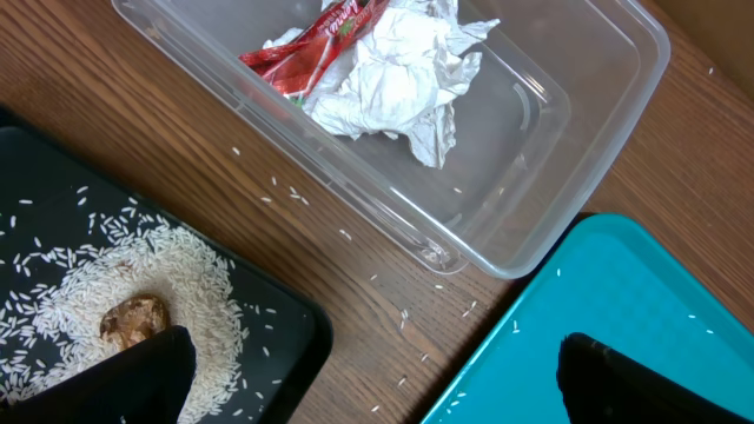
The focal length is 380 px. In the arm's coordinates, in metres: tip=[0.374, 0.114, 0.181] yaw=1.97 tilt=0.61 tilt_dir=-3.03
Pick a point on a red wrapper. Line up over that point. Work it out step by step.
Red wrapper: at (291, 65)
Where the gripper would land: (325, 291)
Gap right in the picture ≈ -0.028 m
Gap up in the picture ≈ 0.149 m
Picture right, in the arm's axes = (cos(yaw), sin(yaw)) = (cos(1.97), sin(1.97)) = (-0.389, 0.921)
Picture up, in the arm's axes = (-sin(yaw), cos(yaw)) = (-0.921, -0.389)
Move = gap right × picture right + gap up × picture up = -0.028 × (-0.389, 0.921) + 0.149 × (-0.921, -0.389) = (-0.126, -0.084) m
New position = tip + move = (0.374, 0.114) + (-0.126, -0.084) = (0.248, 0.030) m
Distance to move = √((-0.126)² + (-0.084)²) = 0.151 m
Already lined up (within 0.02 m)? 0.151 ≥ 0.02, so no
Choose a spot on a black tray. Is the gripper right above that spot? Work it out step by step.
Black tray: at (43, 176)
Where the gripper would land: (325, 291)
Gap right in the picture ≈ -0.186 m
Gap up in the picture ≈ 0.076 m
Picture right, in the arm's axes = (cos(yaw), sin(yaw)) = (cos(1.97), sin(1.97)) = (-0.389, 0.921)
Picture up, in the arm's axes = (-sin(yaw), cos(yaw)) = (-0.921, -0.389)
Move = gap right × picture right + gap up × picture up = -0.186 × (-0.389, 0.921) + 0.076 × (-0.921, -0.389) = (0.002, -0.201) m
New position = tip + move = (0.374, 0.114) + (0.002, -0.201) = (0.376, -0.087) m
Distance to move = √(0.002² + (-0.201)²) = 0.201 m
Lined up (within 0.02 m)? 0.201 ≥ 0.02, so no
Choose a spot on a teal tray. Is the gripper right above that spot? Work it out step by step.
Teal tray: at (614, 292)
Where the gripper would land: (325, 291)
Gap right in the picture ≈ 0.238 m
Gap up in the picture ≈ -0.003 m
Picture right, in the arm's axes = (cos(yaw), sin(yaw)) = (cos(1.97), sin(1.97)) = (-0.389, 0.921)
Picture up, in the arm's axes = (-sin(yaw), cos(yaw)) = (-0.921, -0.389)
Move = gap right × picture right + gap up × picture up = 0.238 × (-0.389, 0.921) + (-0.003) × (-0.921, -0.389) = (-0.090, 0.220) m
New position = tip + move = (0.374, 0.114) + (-0.090, 0.220) = (0.284, 0.334) m
Distance to move = √((-0.090)² + 0.220²) = 0.238 m
Lined up (within 0.02 m)? 0.238 ≥ 0.02, so no
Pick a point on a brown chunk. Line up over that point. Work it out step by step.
Brown chunk: at (137, 318)
Where the gripper would land: (325, 291)
Gap right in the picture ≈ -0.116 m
Gap up in the picture ≈ -0.014 m
Picture right, in the arm's axes = (cos(yaw), sin(yaw)) = (cos(1.97), sin(1.97)) = (-0.389, 0.921)
Picture up, in the arm's axes = (-sin(yaw), cos(yaw)) = (-0.921, -0.389)
Move = gap right × picture right + gap up × picture up = -0.116 × (-0.389, 0.921) + (-0.014) × (-0.921, -0.389) = (0.058, -0.101) m
New position = tip + move = (0.374, 0.114) + (0.058, -0.101) = (0.432, 0.013) m
Distance to move = √(0.058² + (-0.101)²) = 0.116 m
Already lined up (within 0.02 m)? 0.116 ≥ 0.02, so no
